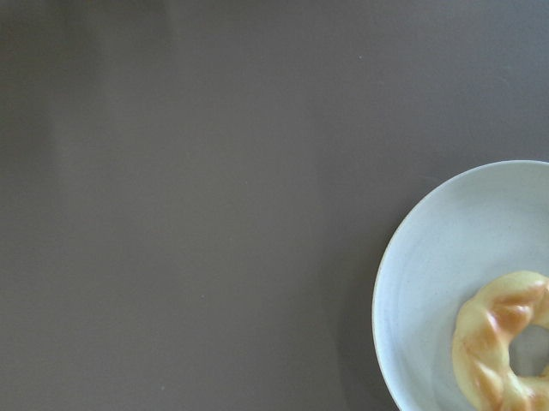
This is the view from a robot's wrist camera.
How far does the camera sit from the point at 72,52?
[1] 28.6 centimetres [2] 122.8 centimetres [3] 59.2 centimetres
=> [1]
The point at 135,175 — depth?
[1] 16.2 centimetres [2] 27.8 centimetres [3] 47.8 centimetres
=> [2]
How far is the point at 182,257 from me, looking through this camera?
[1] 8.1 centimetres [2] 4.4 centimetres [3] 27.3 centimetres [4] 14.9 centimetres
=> [3]
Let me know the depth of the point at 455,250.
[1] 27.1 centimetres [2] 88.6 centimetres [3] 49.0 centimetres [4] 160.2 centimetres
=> [1]
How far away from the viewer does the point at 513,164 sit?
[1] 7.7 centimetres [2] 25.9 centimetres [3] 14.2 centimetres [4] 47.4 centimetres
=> [2]
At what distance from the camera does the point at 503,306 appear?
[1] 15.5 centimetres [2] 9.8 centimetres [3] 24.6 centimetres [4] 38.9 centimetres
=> [3]
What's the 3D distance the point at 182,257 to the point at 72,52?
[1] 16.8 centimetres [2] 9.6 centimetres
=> [1]
